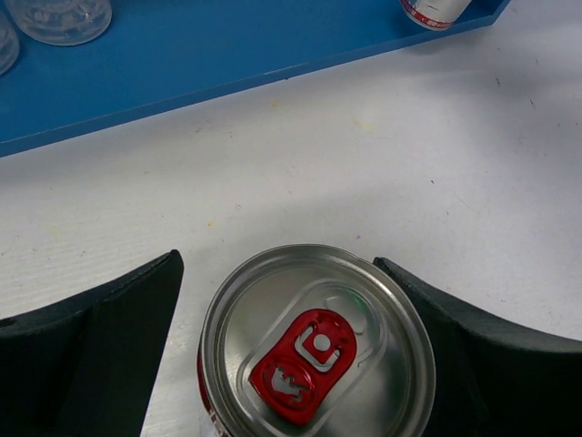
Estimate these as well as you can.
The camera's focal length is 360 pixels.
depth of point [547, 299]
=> About 0.246 m
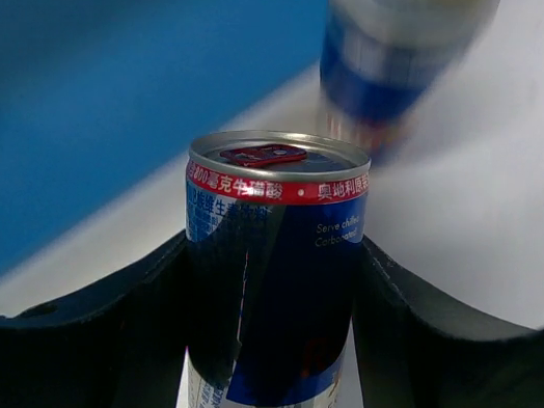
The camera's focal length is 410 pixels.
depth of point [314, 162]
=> About 0.128 m
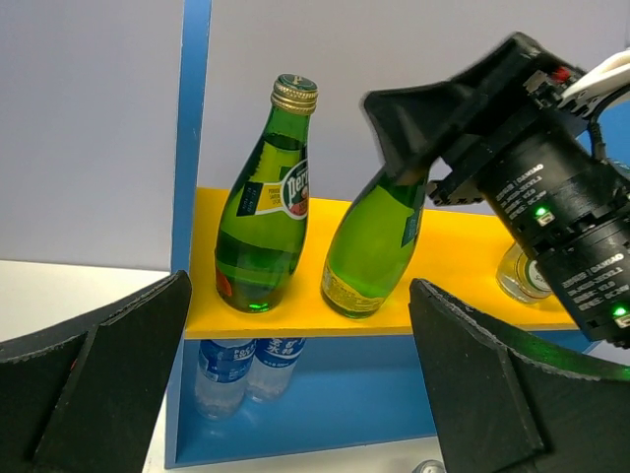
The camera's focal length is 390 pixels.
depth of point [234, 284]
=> About 0.309 m
